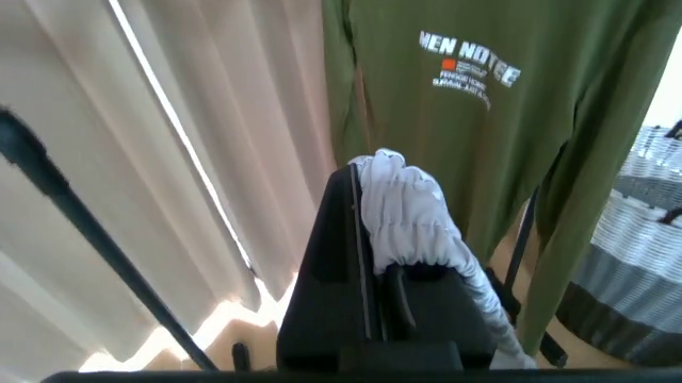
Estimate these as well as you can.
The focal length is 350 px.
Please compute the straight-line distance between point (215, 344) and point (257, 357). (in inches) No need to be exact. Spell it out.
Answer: Five inches
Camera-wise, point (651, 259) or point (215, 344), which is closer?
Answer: Point (651, 259)
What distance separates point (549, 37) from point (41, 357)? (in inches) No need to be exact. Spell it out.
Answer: Forty-eight inches
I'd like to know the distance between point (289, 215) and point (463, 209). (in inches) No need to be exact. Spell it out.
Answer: Nineteen inches
